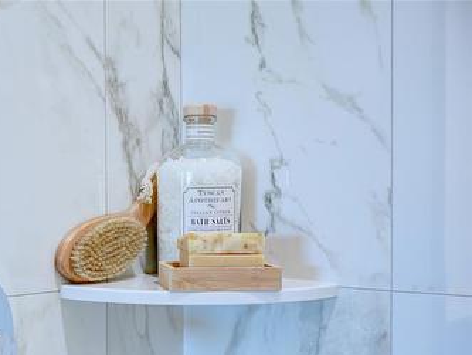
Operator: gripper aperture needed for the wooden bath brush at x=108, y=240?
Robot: Around 6.7 cm, I'd say.
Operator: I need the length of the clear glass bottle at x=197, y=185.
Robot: It's 17.5 cm long.
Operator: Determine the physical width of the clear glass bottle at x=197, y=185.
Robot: That'd be about 9.3 cm.
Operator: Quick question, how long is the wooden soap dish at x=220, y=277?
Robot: 12.8 cm end to end.
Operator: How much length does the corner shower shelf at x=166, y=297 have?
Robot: I'd guess 29.3 cm.
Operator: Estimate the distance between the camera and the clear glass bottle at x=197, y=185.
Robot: Depth: 123.1 cm.
